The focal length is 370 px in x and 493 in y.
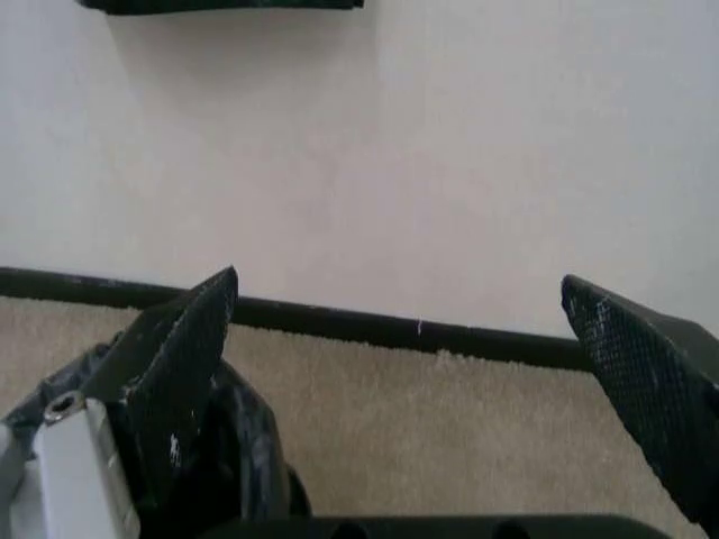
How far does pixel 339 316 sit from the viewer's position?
1.971 feet

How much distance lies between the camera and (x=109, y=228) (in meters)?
0.564

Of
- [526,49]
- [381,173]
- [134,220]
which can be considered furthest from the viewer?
[134,220]

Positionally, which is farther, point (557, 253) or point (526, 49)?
point (557, 253)

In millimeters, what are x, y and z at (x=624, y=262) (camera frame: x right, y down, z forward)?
(332, -10, 449)

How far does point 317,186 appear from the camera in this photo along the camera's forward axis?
1.533 ft

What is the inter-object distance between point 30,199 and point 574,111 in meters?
0.737

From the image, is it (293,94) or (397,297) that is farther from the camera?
(397,297)

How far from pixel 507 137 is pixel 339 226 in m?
0.222

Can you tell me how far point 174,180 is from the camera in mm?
496

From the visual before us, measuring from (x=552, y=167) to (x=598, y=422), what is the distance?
340 millimetres

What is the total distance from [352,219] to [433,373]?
0.248 m

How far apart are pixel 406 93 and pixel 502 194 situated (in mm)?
146

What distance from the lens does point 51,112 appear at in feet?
1.517

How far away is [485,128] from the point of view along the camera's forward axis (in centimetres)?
38.2

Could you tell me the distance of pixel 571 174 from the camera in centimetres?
39.5

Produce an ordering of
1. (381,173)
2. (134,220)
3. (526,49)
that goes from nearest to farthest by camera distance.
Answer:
1. (526,49)
2. (381,173)
3. (134,220)

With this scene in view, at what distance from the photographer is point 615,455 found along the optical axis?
1.726 ft

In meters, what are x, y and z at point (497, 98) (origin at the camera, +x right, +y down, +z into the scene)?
(0.140, -0.130, 0.362)

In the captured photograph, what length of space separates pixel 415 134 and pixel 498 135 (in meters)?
0.087

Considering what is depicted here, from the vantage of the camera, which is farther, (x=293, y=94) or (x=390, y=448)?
(x=390, y=448)

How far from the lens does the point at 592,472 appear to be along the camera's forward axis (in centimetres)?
51.4

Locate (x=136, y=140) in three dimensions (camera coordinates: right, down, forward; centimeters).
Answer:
(-28.5, -12.8, 47.0)
